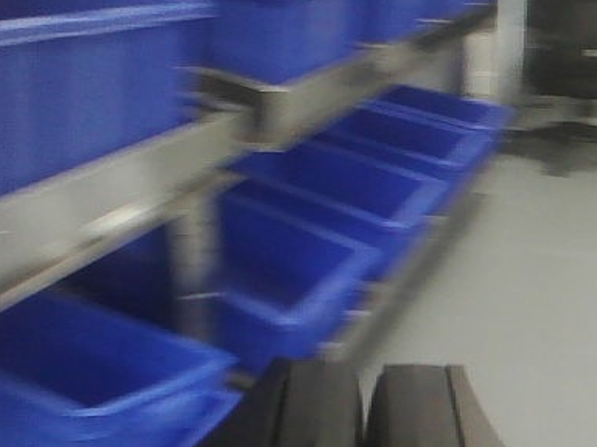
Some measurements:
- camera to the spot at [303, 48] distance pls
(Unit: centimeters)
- 132.3 cm.
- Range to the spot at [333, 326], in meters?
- 1.590 m.
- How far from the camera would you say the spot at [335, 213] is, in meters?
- 1.817 m.
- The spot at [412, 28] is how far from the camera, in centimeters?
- 182.3 cm.
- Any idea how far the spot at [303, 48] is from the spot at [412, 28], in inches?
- 23.2 in.
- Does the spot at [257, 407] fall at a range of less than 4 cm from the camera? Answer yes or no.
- No.
